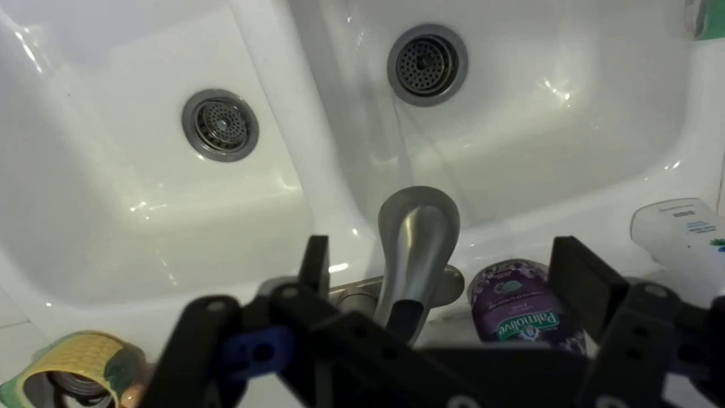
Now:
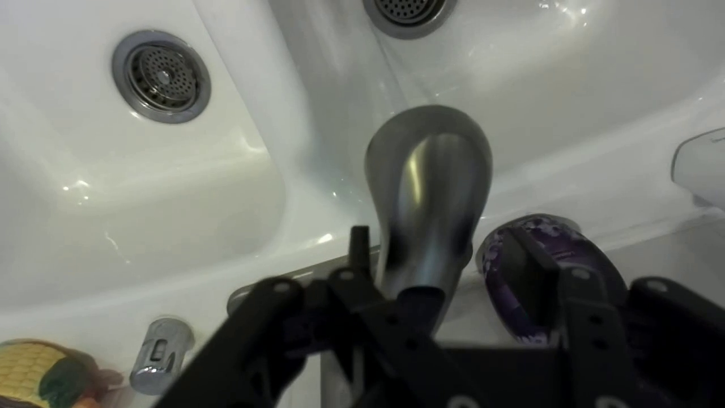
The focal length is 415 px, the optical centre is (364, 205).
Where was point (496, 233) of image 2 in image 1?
[484, 272]
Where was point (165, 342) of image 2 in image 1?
hidden
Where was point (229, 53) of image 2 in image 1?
[281, 120]
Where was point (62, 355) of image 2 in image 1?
[121, 346]
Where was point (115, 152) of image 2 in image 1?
[174, 182]
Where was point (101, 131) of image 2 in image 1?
[166, 164]
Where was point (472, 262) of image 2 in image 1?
[464, 294]
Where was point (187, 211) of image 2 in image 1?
[229, 235]
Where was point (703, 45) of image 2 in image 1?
[655, 132]
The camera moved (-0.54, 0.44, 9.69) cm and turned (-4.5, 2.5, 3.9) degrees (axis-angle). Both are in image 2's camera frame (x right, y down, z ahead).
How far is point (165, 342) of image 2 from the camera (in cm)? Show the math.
Match in image 1: hidden, so can't triangulate
Depth ≈ 41.8 cm
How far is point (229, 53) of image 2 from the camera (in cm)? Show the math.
Match in image 1: (281, 120)
Lens distortion: small
Corrected for the turn = (281, 120) rotated by (4.5, -2.5, -3.9) degrees = (253, 91)
Disparity in y = 91 - 53 = 38 px
Pixels from centre = 91 - 205 = -114 px
Depth = (focal length × move down - pixels from centre × move ahead) / disparity = (415 × 0.44 - (-114) × 9.69) / 38 = (182.6 - (-1104.66)) / 38 = 1287.26 / 38 = 33.9 cm
